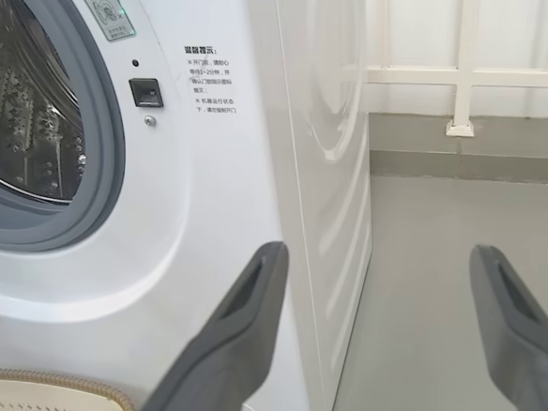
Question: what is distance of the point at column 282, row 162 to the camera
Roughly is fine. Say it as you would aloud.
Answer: Three hundred fifty-one millimetres

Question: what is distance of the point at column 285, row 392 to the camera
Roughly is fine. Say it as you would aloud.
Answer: Four hundred seventy-five millimetres

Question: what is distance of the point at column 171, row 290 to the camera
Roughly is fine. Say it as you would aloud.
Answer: Four hundred thirty-five millimetres

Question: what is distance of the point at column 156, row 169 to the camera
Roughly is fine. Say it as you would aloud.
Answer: Three hundred eighty-nine millimetres

